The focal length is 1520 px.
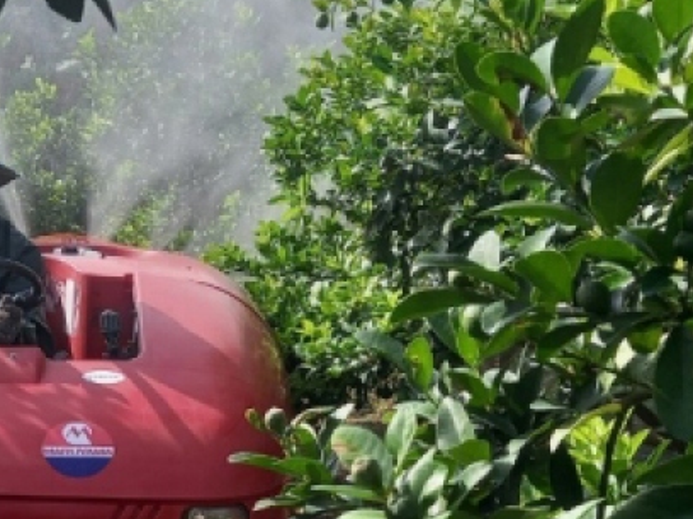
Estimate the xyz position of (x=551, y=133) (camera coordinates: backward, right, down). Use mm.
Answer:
(-1079, 140, -87)

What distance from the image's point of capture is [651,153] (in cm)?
128

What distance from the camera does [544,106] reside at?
1223 millimetres

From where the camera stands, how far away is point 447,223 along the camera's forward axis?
11.5 feet

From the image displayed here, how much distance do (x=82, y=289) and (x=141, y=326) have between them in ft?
1.47

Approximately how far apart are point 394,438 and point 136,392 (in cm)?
276

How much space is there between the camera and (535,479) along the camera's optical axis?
125 centimetres

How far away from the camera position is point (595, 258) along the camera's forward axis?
1.11 meters

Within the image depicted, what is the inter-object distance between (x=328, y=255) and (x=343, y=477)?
339cm

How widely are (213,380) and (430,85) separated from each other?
3.15 feet

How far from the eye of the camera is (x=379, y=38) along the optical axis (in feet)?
14.1

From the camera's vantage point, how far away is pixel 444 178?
383 centimetres

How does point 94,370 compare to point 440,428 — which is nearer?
point 440,428

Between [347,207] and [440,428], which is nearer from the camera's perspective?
[440,428]

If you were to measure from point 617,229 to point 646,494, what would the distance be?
269 mm

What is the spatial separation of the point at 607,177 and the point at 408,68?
114 inches

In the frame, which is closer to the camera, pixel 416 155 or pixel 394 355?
pixel 394 355

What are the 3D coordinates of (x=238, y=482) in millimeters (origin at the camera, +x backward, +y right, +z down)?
(-3761, -269, 557)

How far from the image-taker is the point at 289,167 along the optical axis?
4998 mm

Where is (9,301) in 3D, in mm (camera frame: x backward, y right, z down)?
(-4354, -984, 120)

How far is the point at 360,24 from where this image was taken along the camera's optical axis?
464 centimetres
